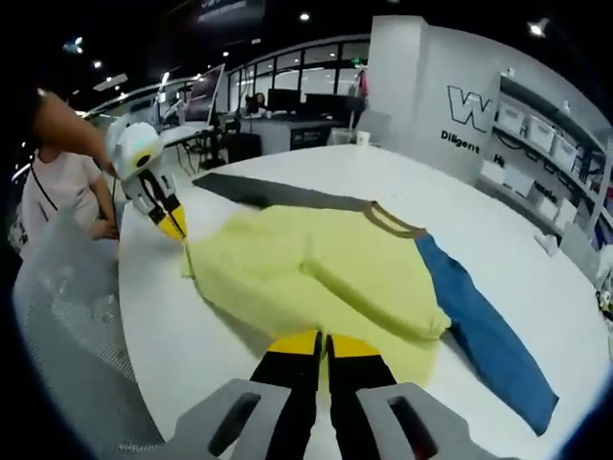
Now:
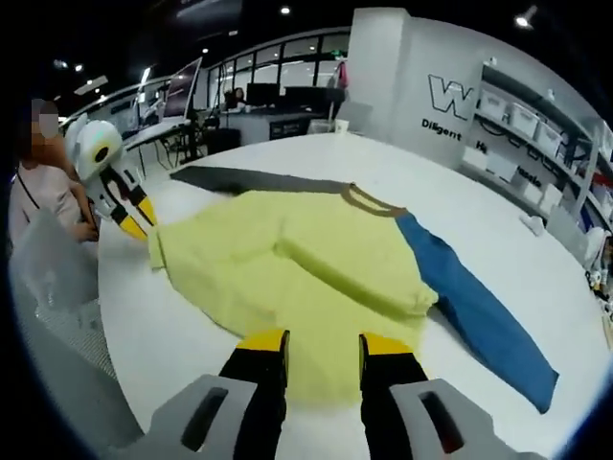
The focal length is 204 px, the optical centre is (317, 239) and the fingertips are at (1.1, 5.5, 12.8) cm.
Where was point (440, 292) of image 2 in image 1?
[453, 318]
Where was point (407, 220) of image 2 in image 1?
[426, 242]
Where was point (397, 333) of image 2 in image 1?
[411, 355]
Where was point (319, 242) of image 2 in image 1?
[342, 263]
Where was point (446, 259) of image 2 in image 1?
[462, 282]
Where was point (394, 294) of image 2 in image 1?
[410, 318]
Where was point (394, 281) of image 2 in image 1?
[411, 304]
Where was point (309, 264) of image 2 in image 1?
[333, 284]
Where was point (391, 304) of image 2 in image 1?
[407, 327]
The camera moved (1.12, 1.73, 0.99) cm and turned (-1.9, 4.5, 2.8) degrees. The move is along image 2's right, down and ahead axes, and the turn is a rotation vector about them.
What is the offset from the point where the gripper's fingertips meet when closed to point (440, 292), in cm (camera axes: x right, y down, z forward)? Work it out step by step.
Match in image 1: (453, 318)
Lens distortion: too large to triangulate
Depth ≈ 21.2 cm
Right of the camera ≈ 15.0 cm
Down from the camera ≈ 6.5 cm
Offset = (right, down, depth) - fingertips = (15.0, 6.5, 21.2) - (1.1, 5.5, 12.8) = (13.9, 1.0, 8.4) cm
Between the fingers? no
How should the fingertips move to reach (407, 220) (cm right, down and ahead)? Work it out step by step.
Match in image 1: (426, 242)
Lens distortion: too large to triangulate
Depth ≈ 32.9 cm
Right of the camera ≈ 15.6 cm
Down from the camera ≈ -3.3 cm
Offset = (right, down, depth) - fingertips = (15.6, -3.3, 32.9) - (1.1, 5.5, 12.8) = (14.5, -8.8, 20.1) cm
Between the fingers? no
